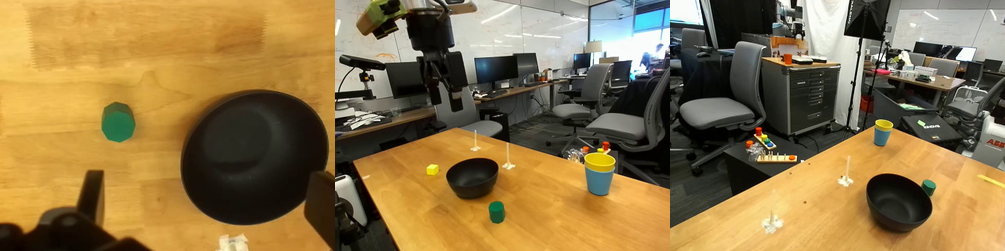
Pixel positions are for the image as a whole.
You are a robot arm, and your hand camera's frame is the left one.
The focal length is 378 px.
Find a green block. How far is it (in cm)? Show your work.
Position in the image: (118, 124)
Edges: (119, 102), (119, 142)
Size in the image = 142 - 102 = 40 px
Actual size ≈ 4.9 cm
Distance = focal length · actual size / size in the image = 378 · 4.9 / 40 = 46.3 cm
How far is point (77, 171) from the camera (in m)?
0.50
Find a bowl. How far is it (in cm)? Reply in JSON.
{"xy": [255, 163], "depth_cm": 50.2}
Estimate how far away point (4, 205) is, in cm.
51.3
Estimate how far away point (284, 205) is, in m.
0.46
